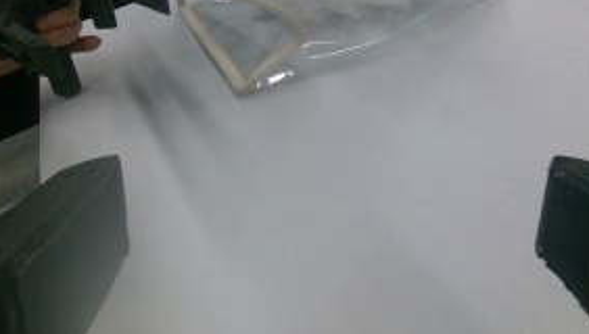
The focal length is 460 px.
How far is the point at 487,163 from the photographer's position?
0.247 metres

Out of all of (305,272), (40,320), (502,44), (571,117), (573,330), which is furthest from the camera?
(502,44)

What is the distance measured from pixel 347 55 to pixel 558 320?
236mm

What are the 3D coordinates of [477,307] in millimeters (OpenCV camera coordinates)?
(77, 59, 195)

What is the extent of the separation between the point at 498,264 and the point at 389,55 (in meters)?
0.189

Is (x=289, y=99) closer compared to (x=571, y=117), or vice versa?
(x=571, y=117)

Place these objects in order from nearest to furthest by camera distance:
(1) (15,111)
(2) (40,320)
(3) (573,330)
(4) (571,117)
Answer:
(2) (40,320), (3) (573,330), (4) (571,117), (1) (15,111)

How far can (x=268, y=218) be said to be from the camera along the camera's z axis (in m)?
0.255

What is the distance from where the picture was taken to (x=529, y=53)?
1.016ft

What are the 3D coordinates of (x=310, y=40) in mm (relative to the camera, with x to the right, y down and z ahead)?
(13, -108, 383)

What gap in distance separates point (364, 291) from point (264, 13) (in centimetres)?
29.4

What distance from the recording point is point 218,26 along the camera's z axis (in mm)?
418

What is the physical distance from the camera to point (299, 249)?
0.236m

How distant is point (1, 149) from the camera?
163.7cm

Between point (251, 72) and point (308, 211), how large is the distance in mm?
147

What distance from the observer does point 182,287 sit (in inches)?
9.29

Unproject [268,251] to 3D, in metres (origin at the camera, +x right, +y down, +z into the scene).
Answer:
(-0.014, 0.044, 0.239)

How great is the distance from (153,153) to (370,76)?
6.51 inches

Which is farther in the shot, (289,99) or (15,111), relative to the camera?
(15,111)

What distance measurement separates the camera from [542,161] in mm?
240

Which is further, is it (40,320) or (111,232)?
(111,232)

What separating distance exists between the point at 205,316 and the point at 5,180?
1574 mm

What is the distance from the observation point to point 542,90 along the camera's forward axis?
281 millimetres
